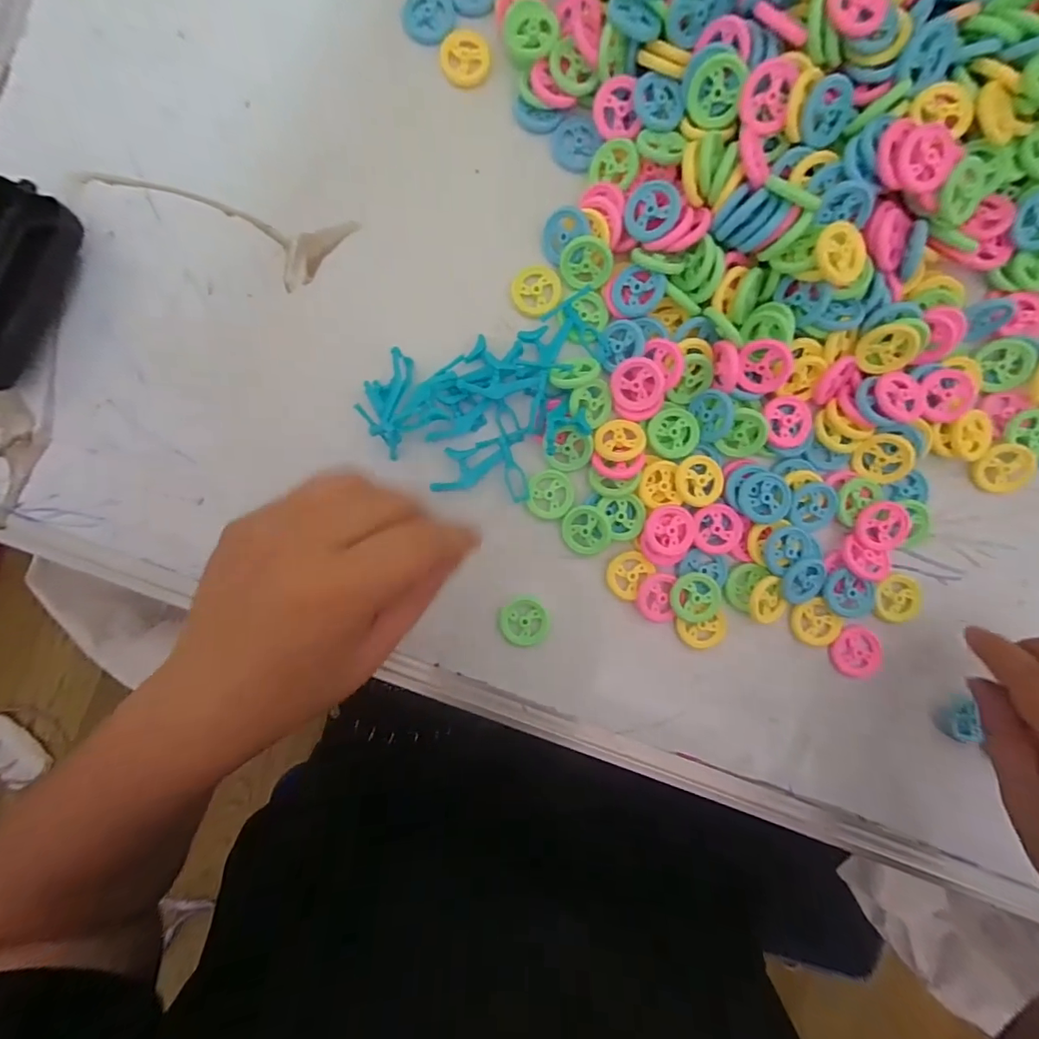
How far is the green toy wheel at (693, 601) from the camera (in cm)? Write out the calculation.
Opposite edges: (670, 598), (721, 598)
Real size ~ 3.1 cm
Apparent size = 721 - 670 = 51 px
Focal length ~ 490 px
Distance from the camera = focal length * real size / apparent size = 490 * 3.1 / 51 = 29.8 cm
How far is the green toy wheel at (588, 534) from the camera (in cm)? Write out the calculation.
Opposite edges: (586, 504), (586, 557)
Real size ~ 3.1 cm
Apparent size = 557 - 504 = 53 px
Distance from the camera = focal length * real size / apparent size = 490 * 3.1 / 53 = 28.7 cm
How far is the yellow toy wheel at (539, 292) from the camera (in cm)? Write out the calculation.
Opposite edges: (509, 292), (563, 292)
Real size ~ 3.2 cm
Apparent size = 563 - 509 = 54 px
Distance from the camera = focal length * real size / apparent size = 490 * 3.2 / 54 = 29.0 cm
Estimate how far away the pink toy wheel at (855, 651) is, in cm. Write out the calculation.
Opposite edges: (855, 624), (855, 678)
Real size ~ 3.3 cm
Apparent size = 678 - 624 = 54 px
Distance from the camera = focal length * real size / apparent size = 490 * 3.3 / 54 = 29.9 cm
